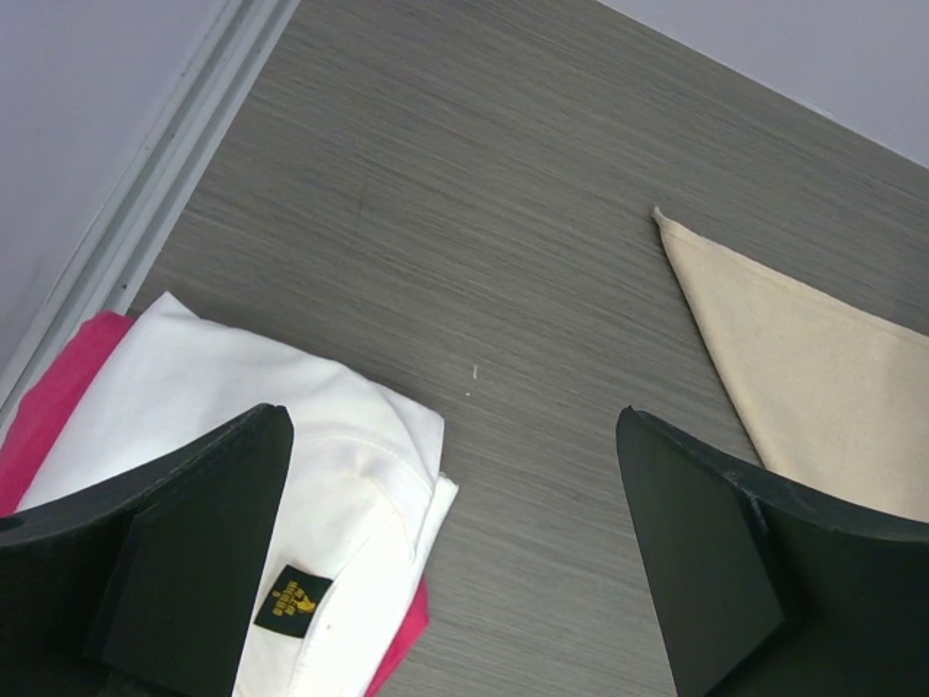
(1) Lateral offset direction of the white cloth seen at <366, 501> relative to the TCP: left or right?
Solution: Left
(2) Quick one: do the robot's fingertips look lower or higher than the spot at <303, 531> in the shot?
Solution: Higher
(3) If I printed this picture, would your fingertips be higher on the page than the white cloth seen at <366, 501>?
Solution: Yes
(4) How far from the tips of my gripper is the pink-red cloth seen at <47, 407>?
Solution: Approx. 309 millimeters
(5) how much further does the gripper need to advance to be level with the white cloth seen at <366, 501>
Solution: Approx. 70 millimeters
